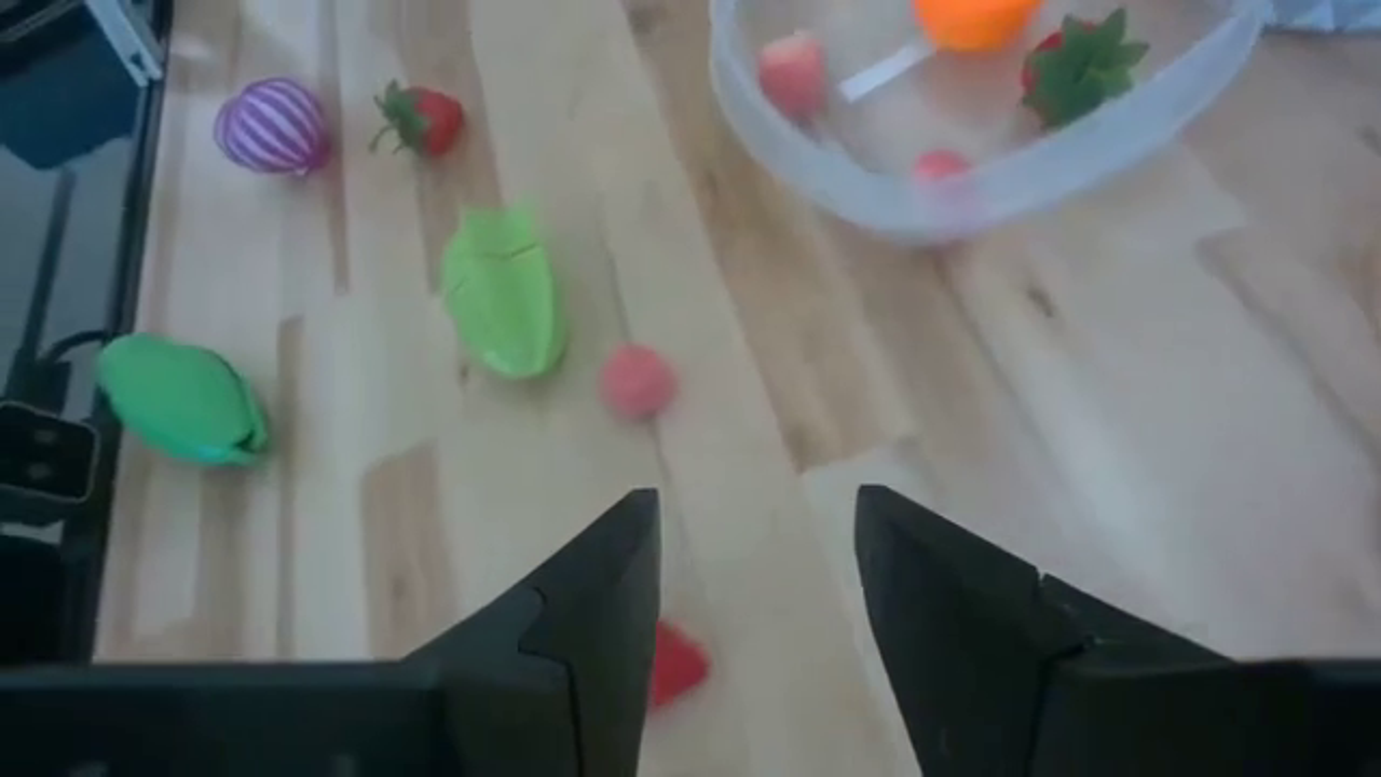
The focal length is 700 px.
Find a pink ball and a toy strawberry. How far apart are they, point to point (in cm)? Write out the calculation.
Pink ball: pixel (635, 378), depth ≈ 26.1 cm
Toy strawberry: pixel (1075, 72), depth ≈ 24.3 cm
Offset across the image ≈ 18.9 cm
Depth offset = 26.1 - 24.3 = 1.8 cm
Straight-line distance = √(offset across the image² + depth offset²) = √(18.9² + 1.8²) = 19.0 cm
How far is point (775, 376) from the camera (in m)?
0.266
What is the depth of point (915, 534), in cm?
8.6
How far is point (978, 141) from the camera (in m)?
0.278
